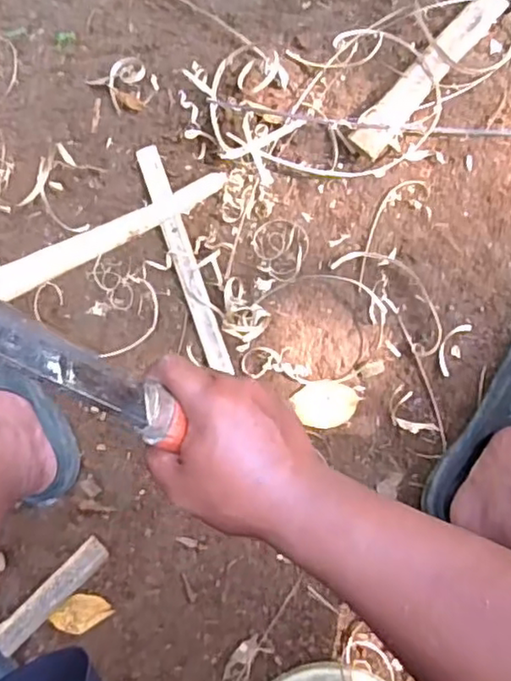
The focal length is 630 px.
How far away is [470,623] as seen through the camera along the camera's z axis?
1.040ft

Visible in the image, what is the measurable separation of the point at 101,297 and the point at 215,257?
5.27 inches

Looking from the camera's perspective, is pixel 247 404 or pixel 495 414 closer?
pixel 247 404

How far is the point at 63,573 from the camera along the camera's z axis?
704mm

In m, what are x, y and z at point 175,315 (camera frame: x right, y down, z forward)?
(-0.087, -0.030, 0.695)

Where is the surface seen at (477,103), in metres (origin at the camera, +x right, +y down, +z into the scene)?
(0.248, -0.265, 0.665)

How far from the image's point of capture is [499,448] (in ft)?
1.93

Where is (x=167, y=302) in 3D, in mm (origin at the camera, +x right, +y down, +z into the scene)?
(-96, -43, 696)

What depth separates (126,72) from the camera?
686 millimetres

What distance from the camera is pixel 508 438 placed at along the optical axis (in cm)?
58.6

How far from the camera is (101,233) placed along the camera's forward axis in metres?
0.46

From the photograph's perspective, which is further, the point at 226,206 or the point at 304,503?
the point at 226,206

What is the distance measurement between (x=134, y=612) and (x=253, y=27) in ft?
2.14

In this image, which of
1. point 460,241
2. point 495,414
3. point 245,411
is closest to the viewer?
point 245,411

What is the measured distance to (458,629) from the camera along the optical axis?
0.32 meters

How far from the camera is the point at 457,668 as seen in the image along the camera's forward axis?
313 mm

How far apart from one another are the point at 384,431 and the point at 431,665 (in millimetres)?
376

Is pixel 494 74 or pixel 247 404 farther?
pixel 494 74

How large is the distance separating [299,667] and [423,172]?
54.2cm

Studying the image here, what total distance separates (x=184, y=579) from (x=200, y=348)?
0.24 m

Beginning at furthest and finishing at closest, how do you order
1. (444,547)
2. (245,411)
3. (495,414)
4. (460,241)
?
(460,241)
(495,414)
(245,411)
(444,547)

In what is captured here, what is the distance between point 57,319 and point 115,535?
24.1 cm

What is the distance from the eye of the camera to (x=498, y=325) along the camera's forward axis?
67.8cm
